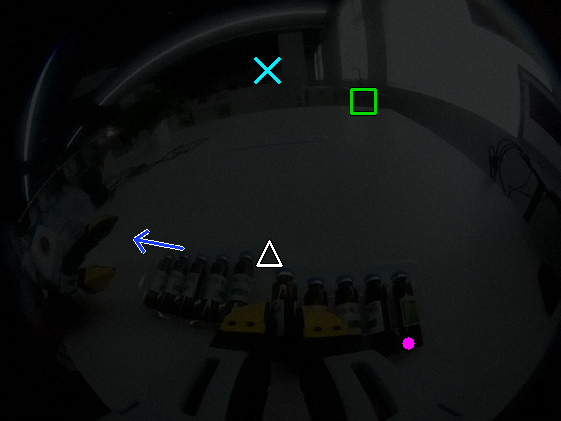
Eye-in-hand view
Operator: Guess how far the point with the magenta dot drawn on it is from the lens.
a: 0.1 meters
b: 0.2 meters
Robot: a
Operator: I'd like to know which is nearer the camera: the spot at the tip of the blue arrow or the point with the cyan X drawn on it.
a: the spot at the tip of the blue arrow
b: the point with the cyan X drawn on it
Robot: a
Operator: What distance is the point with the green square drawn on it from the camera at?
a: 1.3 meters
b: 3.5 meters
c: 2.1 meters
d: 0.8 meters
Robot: a
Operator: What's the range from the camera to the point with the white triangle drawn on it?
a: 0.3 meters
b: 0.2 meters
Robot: b
